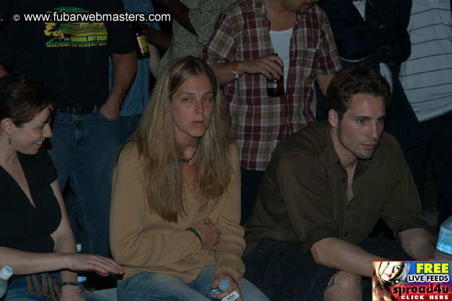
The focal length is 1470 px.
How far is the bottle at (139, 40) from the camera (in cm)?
725.0
